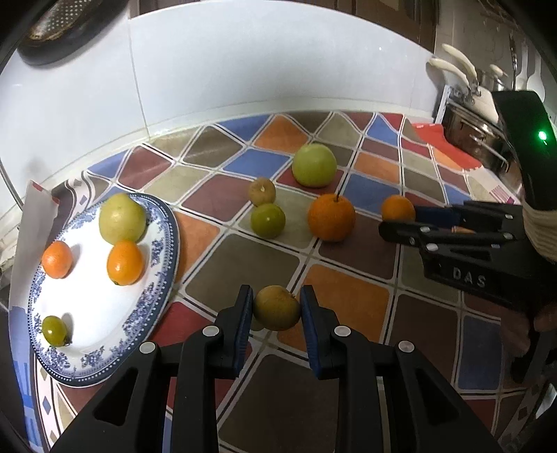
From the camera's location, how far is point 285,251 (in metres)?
0.176

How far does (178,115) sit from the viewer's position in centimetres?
26.3

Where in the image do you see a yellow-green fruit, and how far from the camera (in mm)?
[122,218], 151 mm

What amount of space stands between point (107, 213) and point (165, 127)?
0.622 feet

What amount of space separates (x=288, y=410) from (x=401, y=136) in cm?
49.9

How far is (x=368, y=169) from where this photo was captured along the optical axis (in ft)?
0.882

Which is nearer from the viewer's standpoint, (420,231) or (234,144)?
(420,231)

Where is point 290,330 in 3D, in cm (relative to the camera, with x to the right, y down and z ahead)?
(1.0, 6.2, 13.2)

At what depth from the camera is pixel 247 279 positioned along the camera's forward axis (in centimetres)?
15.9

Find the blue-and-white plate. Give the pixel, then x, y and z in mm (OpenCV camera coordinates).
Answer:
(167,244), at (-91, 6, 163)

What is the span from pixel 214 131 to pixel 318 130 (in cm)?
17.1

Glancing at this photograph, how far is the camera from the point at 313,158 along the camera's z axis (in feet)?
0.693

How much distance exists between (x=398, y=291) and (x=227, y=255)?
0.144 meters

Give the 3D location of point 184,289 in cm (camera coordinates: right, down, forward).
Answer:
(-7.1, 4.0, 15.1)

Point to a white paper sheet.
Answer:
[31, 216]

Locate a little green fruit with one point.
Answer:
(55, 330)

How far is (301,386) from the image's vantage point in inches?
4.22

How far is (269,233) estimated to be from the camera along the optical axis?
177mm

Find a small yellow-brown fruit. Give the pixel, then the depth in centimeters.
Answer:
(277, 308), 10.4 centimeters

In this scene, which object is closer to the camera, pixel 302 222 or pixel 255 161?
pixel 302 222

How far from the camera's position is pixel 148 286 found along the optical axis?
14.0cm

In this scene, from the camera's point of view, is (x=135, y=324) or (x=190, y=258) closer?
(x=135, y=324)
